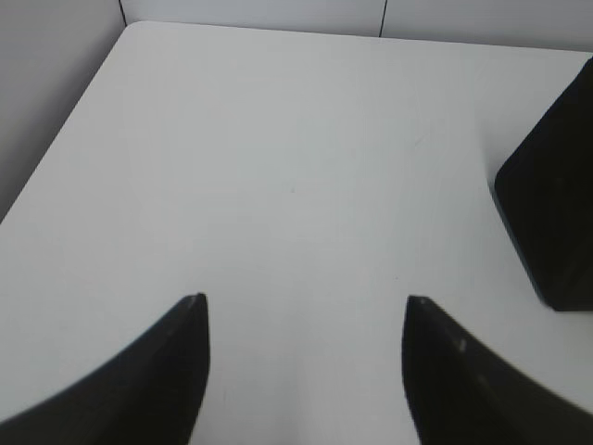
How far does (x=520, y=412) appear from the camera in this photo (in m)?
0.072

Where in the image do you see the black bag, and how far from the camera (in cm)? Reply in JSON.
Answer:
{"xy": [551, 218], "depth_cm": 38.4}

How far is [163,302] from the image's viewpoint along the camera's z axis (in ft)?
1.248

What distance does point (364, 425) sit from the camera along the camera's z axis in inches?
12.80

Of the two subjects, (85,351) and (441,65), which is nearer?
(85,351)

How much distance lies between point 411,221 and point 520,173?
10.8 cm

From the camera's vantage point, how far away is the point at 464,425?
0.083 m

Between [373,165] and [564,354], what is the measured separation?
0.250 meters

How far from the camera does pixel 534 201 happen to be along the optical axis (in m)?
0.408

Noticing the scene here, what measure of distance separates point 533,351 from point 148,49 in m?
0.587

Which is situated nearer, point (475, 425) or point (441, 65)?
point (475, 425)

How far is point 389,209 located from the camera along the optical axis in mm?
463

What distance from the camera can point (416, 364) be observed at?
10.9 cm

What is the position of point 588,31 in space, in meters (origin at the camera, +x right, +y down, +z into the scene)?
(0.429, -0.257, 0.673)

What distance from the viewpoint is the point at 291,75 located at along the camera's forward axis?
0.615 metres

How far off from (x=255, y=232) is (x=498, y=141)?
0.314 metres

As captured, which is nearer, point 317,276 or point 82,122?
point 317,276

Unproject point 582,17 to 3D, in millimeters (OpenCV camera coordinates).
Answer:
(409, -272, 657)
